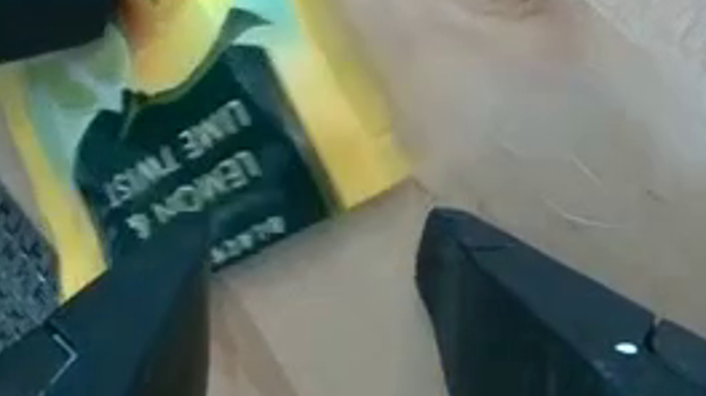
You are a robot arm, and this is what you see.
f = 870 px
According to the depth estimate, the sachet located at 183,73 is 10.8cm from the camera.
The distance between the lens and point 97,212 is 11.9cm.
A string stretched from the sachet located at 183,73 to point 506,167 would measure 4.3cm.
